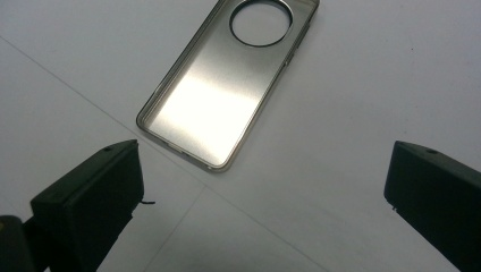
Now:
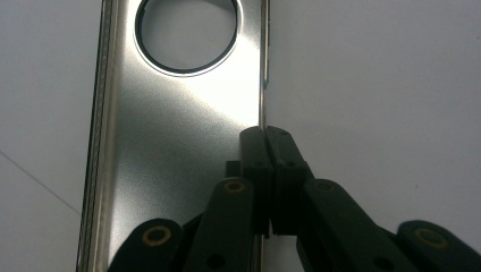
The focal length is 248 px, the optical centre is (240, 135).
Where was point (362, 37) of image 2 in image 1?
[322, 37]
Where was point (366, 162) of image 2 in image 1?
[322, 103]
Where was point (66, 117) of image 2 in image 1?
[128, 72]
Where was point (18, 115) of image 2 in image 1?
[94, 69]
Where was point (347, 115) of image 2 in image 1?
[311, 77]
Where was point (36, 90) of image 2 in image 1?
[109, 55]
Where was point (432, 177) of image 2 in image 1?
[360, 112]
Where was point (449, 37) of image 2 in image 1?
[371, 40]
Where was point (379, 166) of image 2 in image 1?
[329, 105]
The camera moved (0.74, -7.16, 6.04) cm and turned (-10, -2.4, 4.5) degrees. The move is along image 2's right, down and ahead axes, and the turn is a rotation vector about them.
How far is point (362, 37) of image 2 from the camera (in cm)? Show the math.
Match in image 1: (322, 37)
Lens distortion: small
Without the rotation = (322, 37) rotated by (10, 2.4, -4.5) degrees = (331, -27)
Shift in y = -27 - 37 = -64 px
Pixels from centre = -27 - 135 = -162 px
Depth = (focal length * move down - pixels from centre * move ahead) / shift = (248 * (-7.16) - (-162) * 6.04) / (-64) = (-1775.68 - (-978.48)) / (-64) = -797.2 / (-64) = 12.5 cm
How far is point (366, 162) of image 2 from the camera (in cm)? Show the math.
Match in image 1: (322, 103)
Lens distortion: small
Without the rotation = (322, 103) rotated by (10, 2.4, -4.5) degrees = (333, 49)
Shift in y = 49 - 162 = -113 px
Pixels from centre = 49 - 135 = -86 px
Depth = (focal length * move down - pixels from centre * move ahead) / shift = (248 * (-7.16) - (-86) * 6.04) / (-113) = (-1775.68 - (-519.44)) / (-113) = -1256.24 / (-113) = 11.1 cm
